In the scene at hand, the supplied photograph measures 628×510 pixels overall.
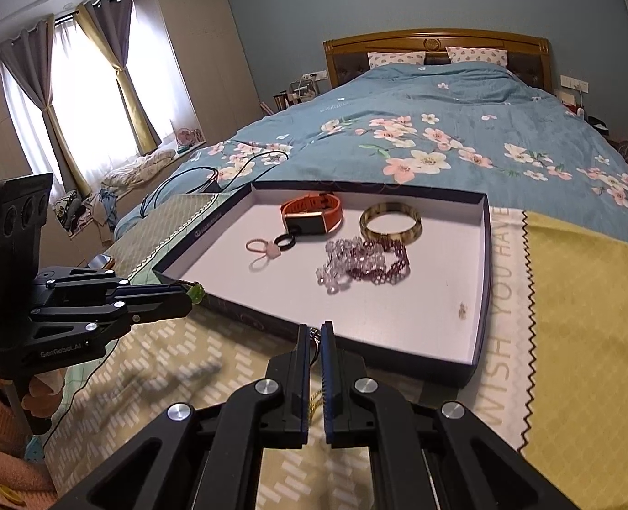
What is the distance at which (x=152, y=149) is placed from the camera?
2.170 m

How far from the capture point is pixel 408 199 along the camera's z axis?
283mm

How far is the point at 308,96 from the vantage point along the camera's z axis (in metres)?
2.323

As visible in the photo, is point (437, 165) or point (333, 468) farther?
point (437, 165)

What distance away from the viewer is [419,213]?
0.920ft

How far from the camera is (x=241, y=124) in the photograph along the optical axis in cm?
260.4

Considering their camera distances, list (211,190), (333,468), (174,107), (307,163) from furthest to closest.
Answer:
1. (174,107)
2. (211,190)
3. (307,163)
4. (333,468)

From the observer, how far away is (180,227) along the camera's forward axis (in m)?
0.402

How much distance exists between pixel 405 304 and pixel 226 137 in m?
2.757

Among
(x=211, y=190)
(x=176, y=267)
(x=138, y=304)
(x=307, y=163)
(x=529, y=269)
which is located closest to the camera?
(x=138, y=304)

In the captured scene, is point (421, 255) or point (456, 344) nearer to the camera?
point (456, 344)

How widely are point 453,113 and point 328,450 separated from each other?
1.047m

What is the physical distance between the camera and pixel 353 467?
12.1 centimetres

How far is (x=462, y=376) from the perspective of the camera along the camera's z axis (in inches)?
5.14

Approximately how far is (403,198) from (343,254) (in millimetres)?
99

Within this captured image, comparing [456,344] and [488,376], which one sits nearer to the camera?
[488,376]

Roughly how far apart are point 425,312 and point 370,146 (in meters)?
0.485

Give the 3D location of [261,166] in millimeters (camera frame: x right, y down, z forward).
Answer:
(-163, -278, 844)

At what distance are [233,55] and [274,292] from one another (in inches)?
118.60

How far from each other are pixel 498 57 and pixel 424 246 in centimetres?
198.6

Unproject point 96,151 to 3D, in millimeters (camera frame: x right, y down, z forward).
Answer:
(-1892, -922, 1781)

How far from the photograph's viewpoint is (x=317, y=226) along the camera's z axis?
286 millimetres

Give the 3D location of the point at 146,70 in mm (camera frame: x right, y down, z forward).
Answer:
(-1589, -1788, 1891)
